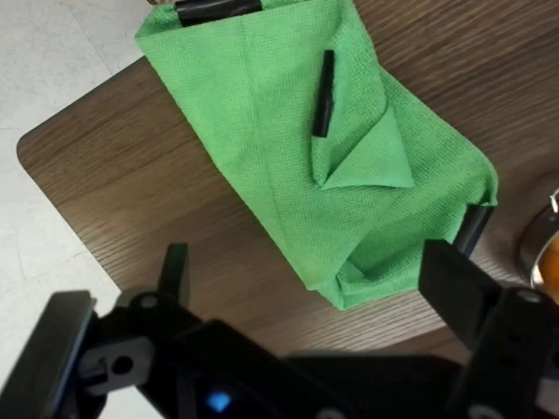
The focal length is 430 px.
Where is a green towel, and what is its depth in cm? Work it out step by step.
Location: (365, 191)
Edges: (233, 186), (386, 72)
Apparent size = √((386 - 233)² + (186 - 72)²) = 191 px
Real size ≈ 11.9 cm
Depth = focal length · real size / apparent size = 430 · 11.9 / 191 = 26.8 cm
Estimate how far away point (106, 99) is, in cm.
28.4
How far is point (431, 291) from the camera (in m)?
0.149
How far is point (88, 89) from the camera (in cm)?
100.6
